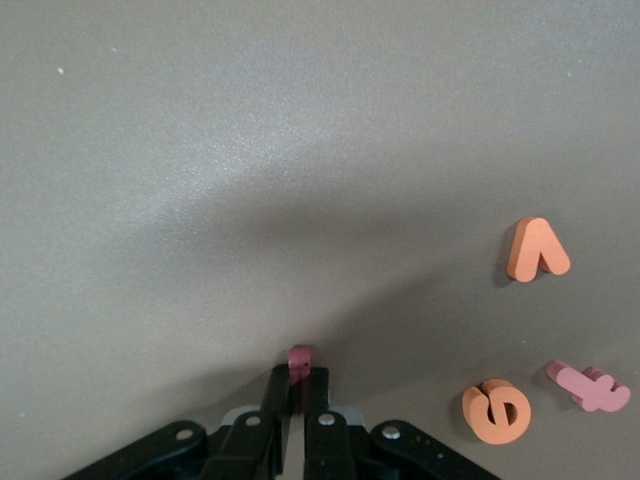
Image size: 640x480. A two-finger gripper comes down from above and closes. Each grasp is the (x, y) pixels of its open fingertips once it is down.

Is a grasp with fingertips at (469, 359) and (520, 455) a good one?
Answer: Yes

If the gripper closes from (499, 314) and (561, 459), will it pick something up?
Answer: No

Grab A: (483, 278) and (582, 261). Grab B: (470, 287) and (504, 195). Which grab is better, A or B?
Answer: A

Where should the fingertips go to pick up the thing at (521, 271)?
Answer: [[515, 306], [545, 191]]

